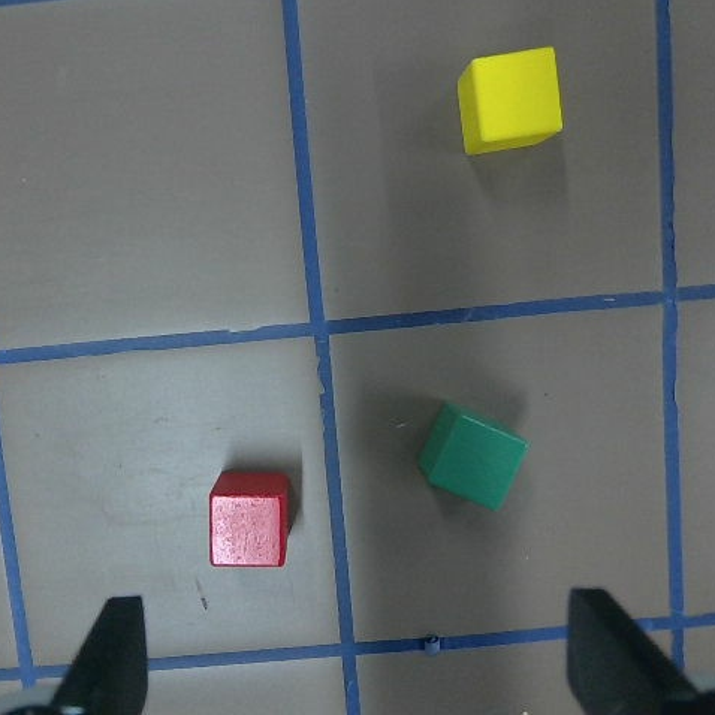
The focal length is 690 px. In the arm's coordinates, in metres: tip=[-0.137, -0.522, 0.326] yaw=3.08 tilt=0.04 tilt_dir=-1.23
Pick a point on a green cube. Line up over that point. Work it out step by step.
Green cube: pixel (470, 459)
Spot straight below the gripper: (326, 405)
Error right in the picture ≈ 0.090 m
Error up in the picture ≈ -0.030 m
Picture right, in the arm's axes = (cos(yaw), sin(yaw)) = (cos(3.08), sin(3.08)) = (-0.998, 0.062)
Picture up, in the arm's axes = (-sin(yaw), cos(yaw)) = (-0.062, -0.998)
Move = error right × picture right + error up × picture up = 0.090 × (-0.998, 0.062) + (-0.030) × (-0.062, -0.998) = (-0.088, 0.036) m
New position = tip + move = (-0.137, -0.522) + (-0.088, 0.036) = (-0.225, -0.486) m
Distance to move = √((-0.088)² + 0.036²) = 0.095 m
Already lined up (within 0.02 m)? 0.095 ≥ 0.02, so no
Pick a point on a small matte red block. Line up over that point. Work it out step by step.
Small matte red block: pixel (249, 501)
Spot straight below the gripper: (326, 405)
Error right in the picture ≈ -0.052 m
Error up in the picture ≈ -0.055 m
Picture right, in the arm's axes = (cos(yaw), sin(yaw)) = (cos(3.08), sin(3.08)) = (-0.998, 0.062)
Picture up, in the arm's axes = (-sin(yaw), cos(yaw)) = (-0.062, -0.998)
Move = error right × picture right + error up × picture up = -0.052 × (-0.998, 0.062) + (-0.055) × (-0.062, -0.998) = (0.055, 0.052) m
New position = tip + move = (-0.137, -0.522) + (0.055, 0.052) = (-0.082, -0.470) m
Distance to move = √(0.055² + 0.052²) = 0.076 m
Already lined up (within 0.02 m)? 0.076 ≥ 0.02, so no
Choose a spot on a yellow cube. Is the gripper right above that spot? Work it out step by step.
Yellow cube: pixel (510, 108)
Spot straight below the gripper: (326, 405)
Error right in the picture ≈ 0.113 m
Error up in the picture ≈ 0.185 m
Picture right, in the arm's axes = (cos(yaw), sin(yaw)) = (cos(3.08), sin(3.08)) = (-0.998, 0.062)
Picture up, in the arm's axes = (-sin(yaw), cos(yaw)) = (-0.062, -0.998)
Move = error right × picture right + error up × picture up = 0.113 × (-0.998, 0.062) + 0.185 × (-0.062, -0.998) = (-0.124, -0.178) m
New position = tip + move = (-0.137, -0.522) + (-0.124, -0.178) = (-0.261, -0.700) m
Distance to move = √((-0.124)² + (-0.178)²) = 0.217 m
Lined up (within 0.02 m)? 0.217 ≥ 0.02, so no
